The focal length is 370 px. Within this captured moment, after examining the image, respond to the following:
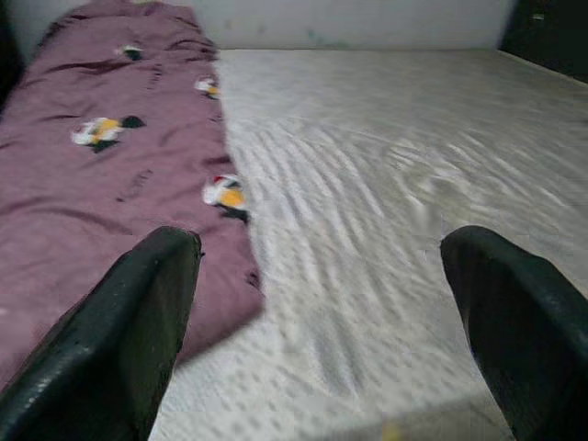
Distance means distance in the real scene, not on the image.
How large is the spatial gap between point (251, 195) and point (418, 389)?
38.6 cm

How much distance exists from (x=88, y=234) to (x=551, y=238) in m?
0.686

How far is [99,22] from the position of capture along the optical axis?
111.0cm

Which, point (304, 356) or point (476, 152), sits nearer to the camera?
point (304, 356)

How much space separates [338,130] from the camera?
85.7 cm

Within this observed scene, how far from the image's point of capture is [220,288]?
0.415 metres

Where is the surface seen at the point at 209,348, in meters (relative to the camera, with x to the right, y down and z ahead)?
(-0.091, 0.139, 0.397)

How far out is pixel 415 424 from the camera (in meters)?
0.356

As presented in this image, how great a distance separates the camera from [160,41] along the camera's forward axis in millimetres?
1113

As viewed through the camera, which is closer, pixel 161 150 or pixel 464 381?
pixel 464 381

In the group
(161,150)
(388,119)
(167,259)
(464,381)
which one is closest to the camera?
(167,259)

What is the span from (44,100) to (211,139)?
418 mm

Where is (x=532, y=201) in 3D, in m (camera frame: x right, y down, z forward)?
(0.425, -0.029, 0.669)

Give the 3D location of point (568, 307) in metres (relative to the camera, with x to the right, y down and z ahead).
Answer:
(0.046, 0.015, 0.062)

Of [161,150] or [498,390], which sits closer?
[498,390]

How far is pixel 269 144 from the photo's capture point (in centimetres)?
78.0

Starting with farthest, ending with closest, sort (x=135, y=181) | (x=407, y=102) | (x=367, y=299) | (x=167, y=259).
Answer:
(x=407, y=102), (x=135, y=181), (x=367, y=299), (x=167, y=259)

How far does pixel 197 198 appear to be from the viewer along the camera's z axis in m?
0.577

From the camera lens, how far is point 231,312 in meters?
0.406

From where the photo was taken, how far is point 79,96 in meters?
0.854

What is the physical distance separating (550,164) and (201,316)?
31.02 inches

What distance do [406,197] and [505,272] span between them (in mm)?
604

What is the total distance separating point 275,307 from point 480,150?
626 mm
